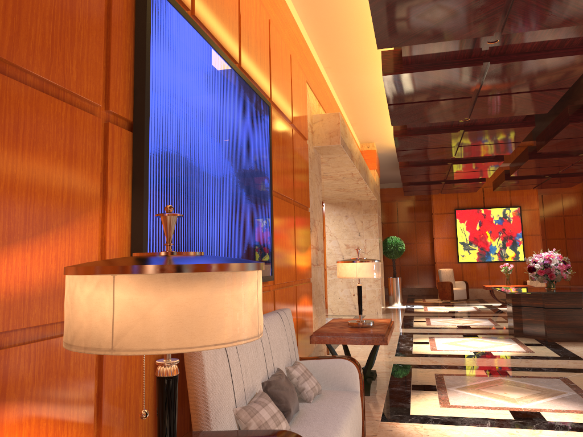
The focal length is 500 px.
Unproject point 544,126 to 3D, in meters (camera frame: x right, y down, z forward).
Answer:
(5.65, -1.61, 11.29)

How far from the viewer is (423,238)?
18.6 meters

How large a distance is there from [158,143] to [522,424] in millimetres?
3471

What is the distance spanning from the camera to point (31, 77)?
164 centimetres

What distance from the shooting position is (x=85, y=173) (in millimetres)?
1845

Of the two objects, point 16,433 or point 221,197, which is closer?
point 16,433

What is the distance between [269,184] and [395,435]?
6.89 feet

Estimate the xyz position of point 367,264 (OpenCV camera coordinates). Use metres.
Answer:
(0.75, 0.65, 5.00)

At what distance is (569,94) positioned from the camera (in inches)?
359

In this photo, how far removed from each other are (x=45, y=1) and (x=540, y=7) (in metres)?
3.84

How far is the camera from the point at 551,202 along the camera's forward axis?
1773 centimetres

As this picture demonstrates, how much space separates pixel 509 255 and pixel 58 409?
16056 mm

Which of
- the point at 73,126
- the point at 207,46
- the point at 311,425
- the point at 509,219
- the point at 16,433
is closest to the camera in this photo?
the point at 16,433

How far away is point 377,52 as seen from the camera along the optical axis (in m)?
7.11

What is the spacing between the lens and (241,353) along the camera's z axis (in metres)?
2.55

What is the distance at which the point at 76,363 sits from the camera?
1.74 m

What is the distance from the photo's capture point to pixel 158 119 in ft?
7.55

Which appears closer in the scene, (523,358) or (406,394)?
(406,394)

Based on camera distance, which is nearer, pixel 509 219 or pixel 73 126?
pixel 73 126

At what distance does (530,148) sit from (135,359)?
1027 centimetres

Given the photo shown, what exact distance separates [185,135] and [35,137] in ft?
3.32

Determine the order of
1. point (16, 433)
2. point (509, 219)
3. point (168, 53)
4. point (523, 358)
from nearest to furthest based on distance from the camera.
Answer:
point (16, 433)
point (168, 53)
point (523, 358)
point (509, 219)

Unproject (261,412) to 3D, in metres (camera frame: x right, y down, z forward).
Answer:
(-0.14, 1.00, 2.36)
